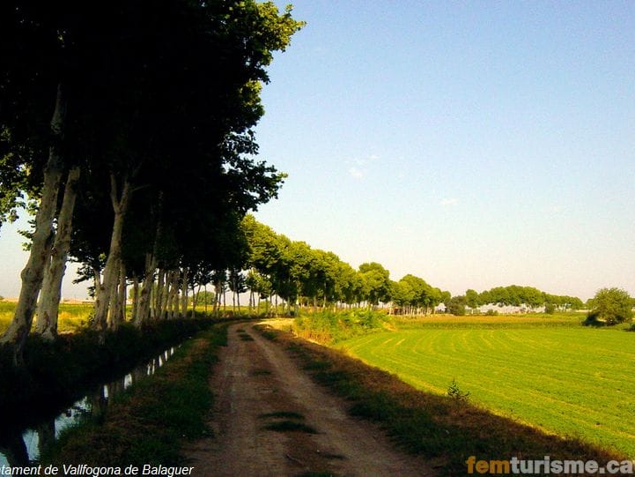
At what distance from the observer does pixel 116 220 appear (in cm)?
2886

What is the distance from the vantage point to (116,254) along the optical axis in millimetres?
28926

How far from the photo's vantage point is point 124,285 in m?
48.1

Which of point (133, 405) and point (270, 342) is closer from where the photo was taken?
point (133, 405)

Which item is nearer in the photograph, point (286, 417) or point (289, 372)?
point (286, 417)

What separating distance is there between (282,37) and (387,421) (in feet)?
60.9

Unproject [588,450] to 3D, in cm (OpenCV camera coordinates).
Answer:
(538, 419, 987)

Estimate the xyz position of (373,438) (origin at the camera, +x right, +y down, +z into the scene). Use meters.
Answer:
(1.38, 4.90, 12.29)

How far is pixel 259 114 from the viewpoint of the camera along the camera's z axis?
2930 cm

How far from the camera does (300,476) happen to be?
348 inches

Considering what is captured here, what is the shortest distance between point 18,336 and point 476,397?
63.2 feet

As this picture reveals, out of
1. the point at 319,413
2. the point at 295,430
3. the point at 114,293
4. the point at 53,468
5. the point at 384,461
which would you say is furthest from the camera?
the point at 114,293

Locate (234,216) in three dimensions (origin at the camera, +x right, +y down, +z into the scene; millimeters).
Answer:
(-8322, -2212, 50663)

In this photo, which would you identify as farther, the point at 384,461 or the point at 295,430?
the point at 295,430

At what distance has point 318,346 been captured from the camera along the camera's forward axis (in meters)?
38.4

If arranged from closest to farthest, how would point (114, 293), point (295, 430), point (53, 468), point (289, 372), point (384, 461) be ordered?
1. point (53, 468)
2. point (384, 461)
3. point (295, 430)
4. point (289, 372)
5. point (114, 293)

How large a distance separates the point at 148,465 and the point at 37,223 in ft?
43.7

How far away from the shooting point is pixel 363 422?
14.1m

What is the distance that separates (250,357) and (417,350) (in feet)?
91.0

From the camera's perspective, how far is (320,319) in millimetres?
65376

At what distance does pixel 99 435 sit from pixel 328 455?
15.5ft

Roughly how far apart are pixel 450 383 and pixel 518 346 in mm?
40699

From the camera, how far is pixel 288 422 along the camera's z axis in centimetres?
1301
